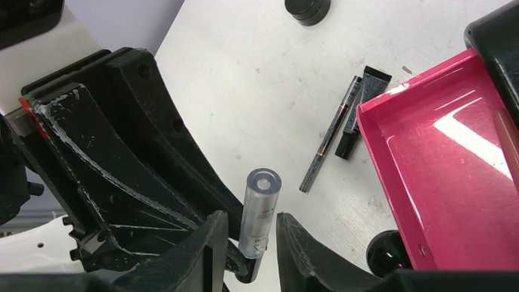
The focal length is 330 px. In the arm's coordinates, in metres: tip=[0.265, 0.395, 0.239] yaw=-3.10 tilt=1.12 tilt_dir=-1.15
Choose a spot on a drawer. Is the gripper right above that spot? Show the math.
Drawer: at (438, 177)
Spot straight below the gripper: (250, 216)
Offset right in the image ≈ 0.064 m
Offset up in the image ≈ 0.022 m
Image right, in the arm's axes = (cos(yaw), sin(yaw)) = (cos(-3.10), sin(-3.10)) = (-0.999, -0.042)
Image up, in the arm's axes = (-sin(yaw), cos(yaw)) = (0.042, -0.999)
Move = offset right · image right + offset up · image up = 0.064 · (-0.999, -0.042) + 0.022 · (0.042, -0.999) = (-0.063, -0.025) m
Target = tip + move = (0.265, 0.395) + (-0.063, -0.025) = (0.202, 0.370) m
Length of the move = √((-0.063)² + (-0.025)²) = 0.068 m
Lined up (within 0.02 m)? 0.068 ≥ 0.02, so no
